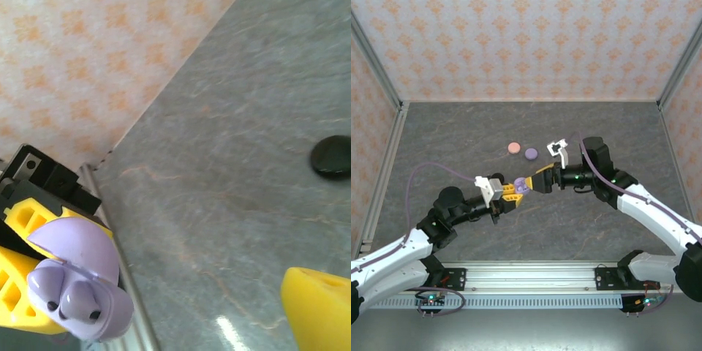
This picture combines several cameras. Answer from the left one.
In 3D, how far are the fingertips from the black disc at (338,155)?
0.283 metres.
